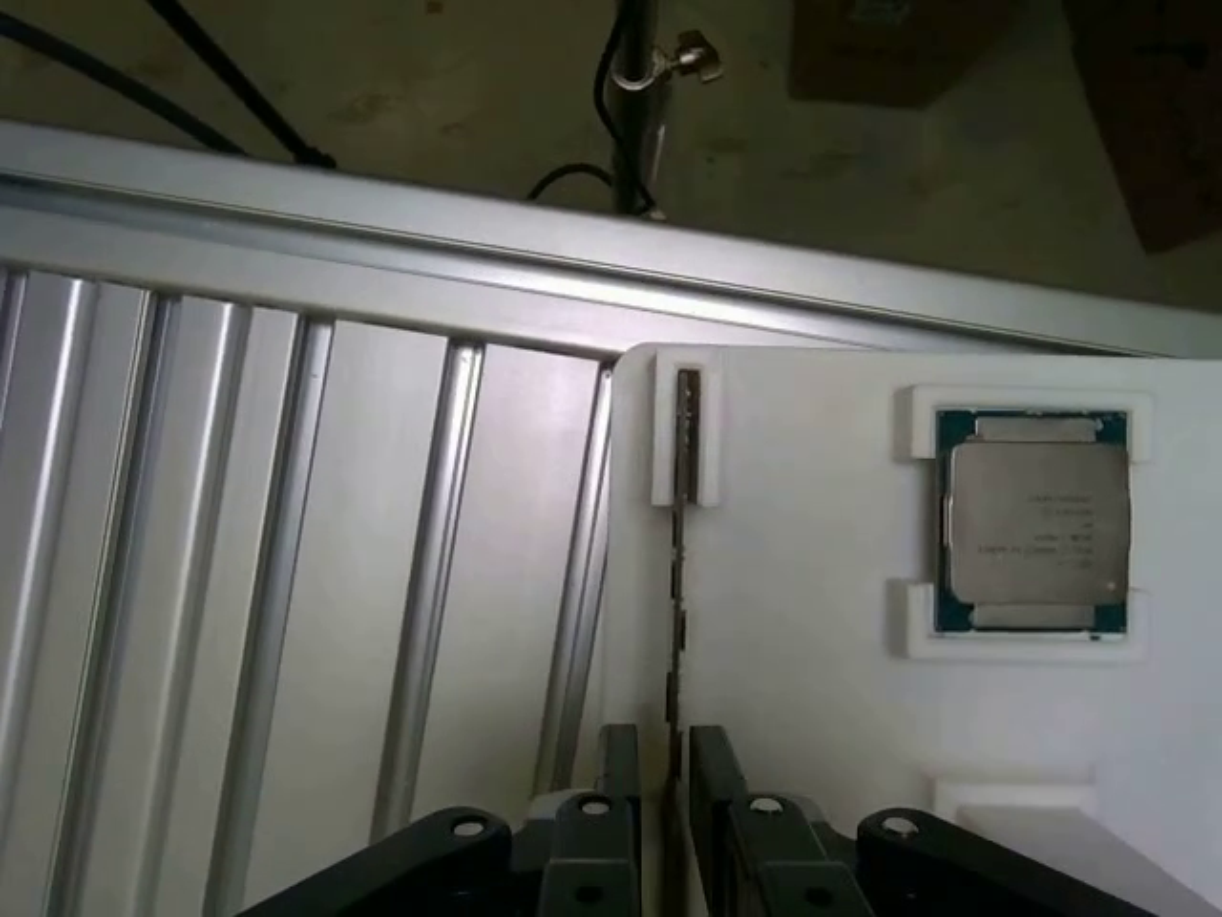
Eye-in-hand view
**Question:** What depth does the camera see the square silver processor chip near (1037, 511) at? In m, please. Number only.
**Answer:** 0.173

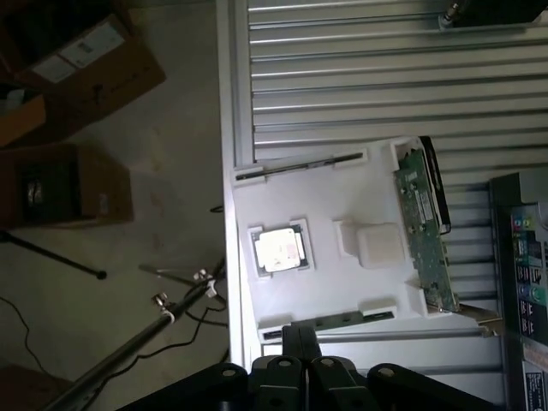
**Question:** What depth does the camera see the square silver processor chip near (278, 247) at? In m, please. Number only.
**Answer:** 0.359

